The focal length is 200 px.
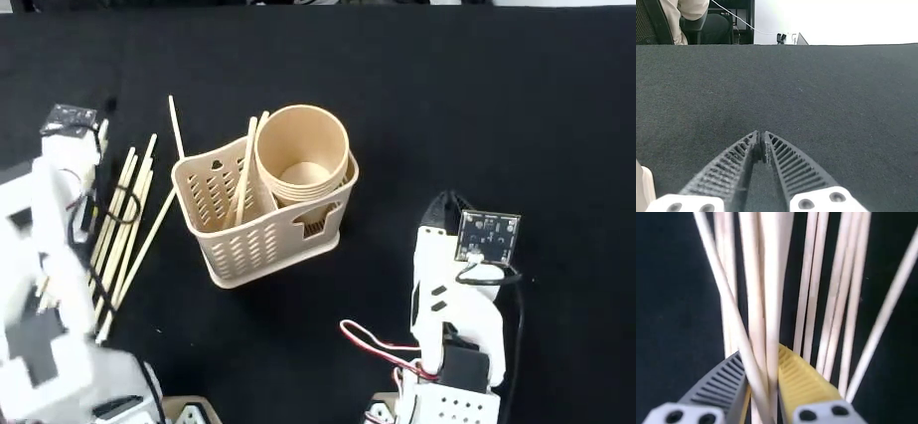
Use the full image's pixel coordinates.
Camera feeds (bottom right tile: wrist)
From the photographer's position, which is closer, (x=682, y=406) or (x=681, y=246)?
(x=682, y=406)

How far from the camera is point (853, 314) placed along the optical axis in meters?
0.133

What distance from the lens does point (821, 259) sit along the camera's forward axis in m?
0.124

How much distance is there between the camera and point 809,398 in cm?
8.3

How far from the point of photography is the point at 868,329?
0.136 metres

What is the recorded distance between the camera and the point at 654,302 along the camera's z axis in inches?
5.82

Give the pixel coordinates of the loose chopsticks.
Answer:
(768, 278)

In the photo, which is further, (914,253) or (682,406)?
(914,253)

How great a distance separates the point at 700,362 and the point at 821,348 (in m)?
0.095

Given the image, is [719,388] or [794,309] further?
[794,309]

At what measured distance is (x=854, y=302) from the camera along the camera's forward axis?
0.427 feet

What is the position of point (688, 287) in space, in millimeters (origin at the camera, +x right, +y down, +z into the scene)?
(-59, -20, 141)

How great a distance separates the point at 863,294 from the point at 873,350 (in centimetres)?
4.0

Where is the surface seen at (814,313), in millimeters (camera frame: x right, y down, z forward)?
(29, -2, 135)

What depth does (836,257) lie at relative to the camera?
0.122m

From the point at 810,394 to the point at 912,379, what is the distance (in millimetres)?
104

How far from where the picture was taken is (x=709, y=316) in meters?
0.147

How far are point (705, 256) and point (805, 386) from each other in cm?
10.1
